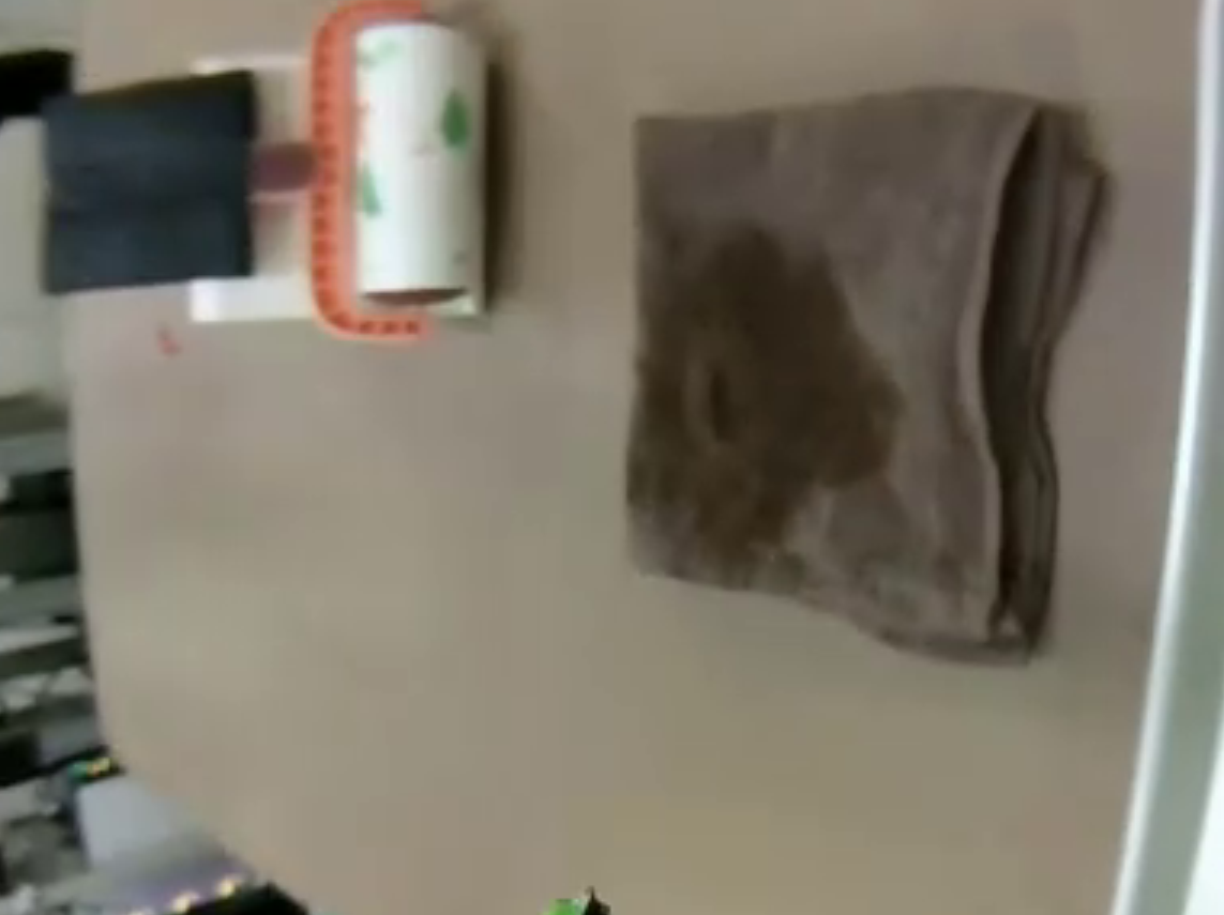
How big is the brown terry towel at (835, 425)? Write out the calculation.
Actual size ≈ 15.1 cm
Edge pixels: (813, 605), (877, 99)
Apparent size = √((877 − 813)² + (605 − 99)²) = 510 px
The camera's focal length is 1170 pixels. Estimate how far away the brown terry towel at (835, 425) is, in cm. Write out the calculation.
Depth = focal length × actual size ÷ apparent size = 1170 × 15.1 ÷ 510 = 34.6 cm
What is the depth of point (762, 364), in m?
0.365
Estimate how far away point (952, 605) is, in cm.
32.3
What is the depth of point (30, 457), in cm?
192.2
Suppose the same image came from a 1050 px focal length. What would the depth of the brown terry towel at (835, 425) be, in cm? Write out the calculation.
Depth = focal length × actual size ÷ apparent size = 1050 × 15.1 ÷ 510 = 31.1 cm
